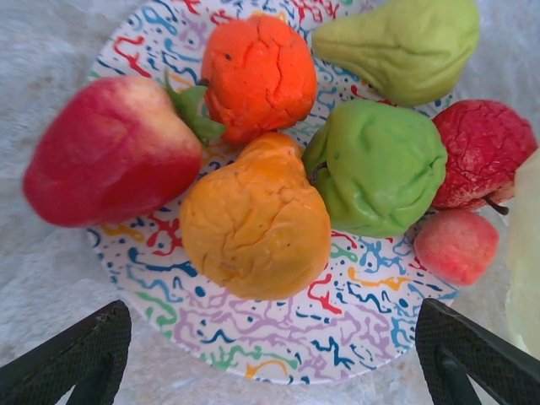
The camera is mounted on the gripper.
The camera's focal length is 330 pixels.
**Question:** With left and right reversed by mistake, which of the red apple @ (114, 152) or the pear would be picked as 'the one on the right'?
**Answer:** the red apple

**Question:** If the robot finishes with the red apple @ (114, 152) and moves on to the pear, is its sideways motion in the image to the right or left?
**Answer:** right

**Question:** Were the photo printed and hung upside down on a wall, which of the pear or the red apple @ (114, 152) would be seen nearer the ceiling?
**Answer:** the red apple

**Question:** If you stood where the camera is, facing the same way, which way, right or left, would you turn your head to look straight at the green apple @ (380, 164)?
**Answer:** right

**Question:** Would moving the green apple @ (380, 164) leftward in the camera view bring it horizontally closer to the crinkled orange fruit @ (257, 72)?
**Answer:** yes

